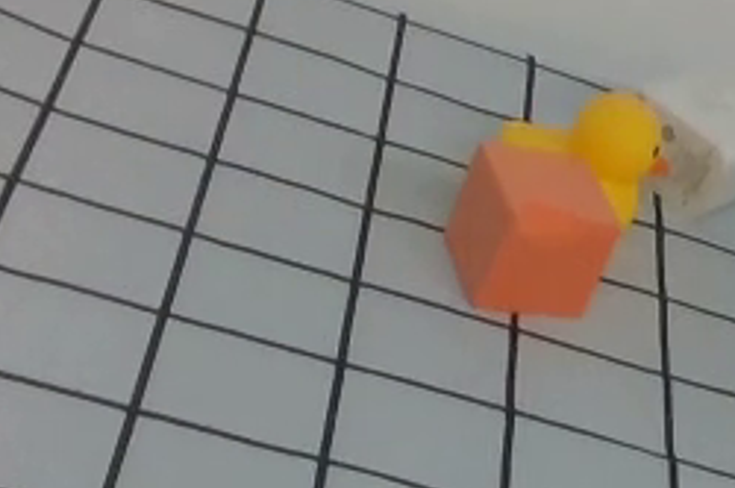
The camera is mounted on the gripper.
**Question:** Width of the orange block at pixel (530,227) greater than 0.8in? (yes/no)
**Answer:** yes

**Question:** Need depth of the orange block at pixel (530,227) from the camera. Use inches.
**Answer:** I'd say 20.6in.

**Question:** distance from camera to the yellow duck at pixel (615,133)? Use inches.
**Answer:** I'd estimate 23.0in.

